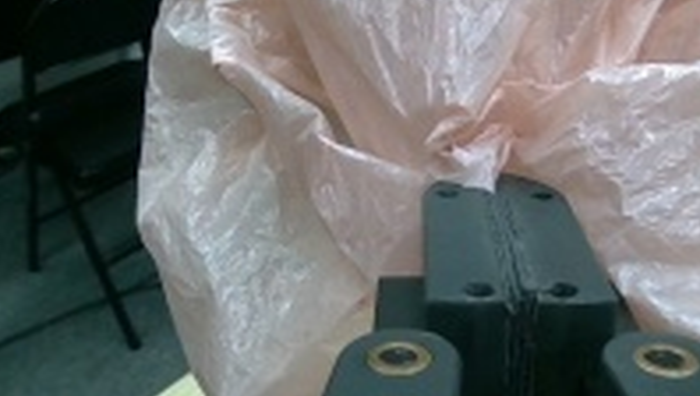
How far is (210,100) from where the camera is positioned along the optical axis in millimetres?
161

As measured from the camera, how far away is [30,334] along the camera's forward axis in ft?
5.677

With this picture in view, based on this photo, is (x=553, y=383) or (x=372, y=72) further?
(x=372, y=72)

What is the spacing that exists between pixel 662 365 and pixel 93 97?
69.66 inches

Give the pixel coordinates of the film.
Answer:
(662, 79)

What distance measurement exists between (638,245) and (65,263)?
1967 mm

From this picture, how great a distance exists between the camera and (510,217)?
96mm

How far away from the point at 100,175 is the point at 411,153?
144.7 cm

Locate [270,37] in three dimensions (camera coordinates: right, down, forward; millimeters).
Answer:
(-16, -33, 161)

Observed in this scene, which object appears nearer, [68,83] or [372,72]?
[372,72]

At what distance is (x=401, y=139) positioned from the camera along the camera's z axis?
13.2 centimetres

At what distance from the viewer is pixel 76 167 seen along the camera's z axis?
149.5cm

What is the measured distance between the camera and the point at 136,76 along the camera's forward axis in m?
1.810

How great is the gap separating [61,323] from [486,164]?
69.99 inches

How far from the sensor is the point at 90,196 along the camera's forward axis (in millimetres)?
2138

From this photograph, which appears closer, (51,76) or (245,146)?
(245,146)

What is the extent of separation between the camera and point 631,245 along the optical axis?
0.375ft

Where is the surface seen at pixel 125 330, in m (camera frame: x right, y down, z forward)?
(-0.462, 0.276, 1.641)
